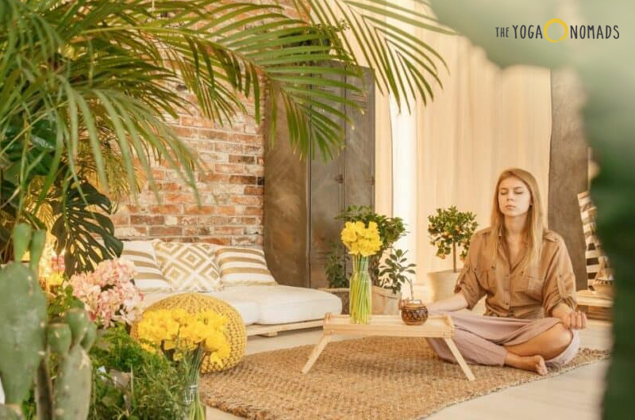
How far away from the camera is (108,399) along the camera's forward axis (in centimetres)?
137

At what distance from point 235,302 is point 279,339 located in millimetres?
405

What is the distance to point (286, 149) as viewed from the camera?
18.2 feet

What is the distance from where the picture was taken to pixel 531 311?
3.50 m

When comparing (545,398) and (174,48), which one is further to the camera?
(545,398)

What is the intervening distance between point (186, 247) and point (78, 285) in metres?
3.26

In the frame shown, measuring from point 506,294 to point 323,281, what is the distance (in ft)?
7.21

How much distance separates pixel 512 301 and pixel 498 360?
0.32m

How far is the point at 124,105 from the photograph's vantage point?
3.60ft

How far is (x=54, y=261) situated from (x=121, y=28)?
2.68 m

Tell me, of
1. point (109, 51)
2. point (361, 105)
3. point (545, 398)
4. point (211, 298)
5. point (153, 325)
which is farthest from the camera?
point (361, 105)

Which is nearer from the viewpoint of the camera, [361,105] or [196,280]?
[196,280]

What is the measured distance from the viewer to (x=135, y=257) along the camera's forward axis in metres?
4.47

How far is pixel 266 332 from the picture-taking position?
14.3ft

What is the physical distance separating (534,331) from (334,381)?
3.38ft

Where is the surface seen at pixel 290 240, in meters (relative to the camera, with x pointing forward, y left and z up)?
(5.52, 0.22, -0.25)

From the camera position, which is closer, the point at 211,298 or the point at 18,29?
the point at 18,29

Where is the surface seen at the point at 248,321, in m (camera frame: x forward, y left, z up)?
(4.25, 0.44, -0.71)

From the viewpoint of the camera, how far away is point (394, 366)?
3498 millimetres

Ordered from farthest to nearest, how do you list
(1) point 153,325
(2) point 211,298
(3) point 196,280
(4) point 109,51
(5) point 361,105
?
(5) point 361,105 → (3) point 196,280 → (2) point 211,298 → (1) point 153,325 → (4) point 109,51

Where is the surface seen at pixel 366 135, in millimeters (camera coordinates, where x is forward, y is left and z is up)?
(5715, -417, 635)

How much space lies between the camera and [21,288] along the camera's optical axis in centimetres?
61

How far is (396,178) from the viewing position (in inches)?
14.3
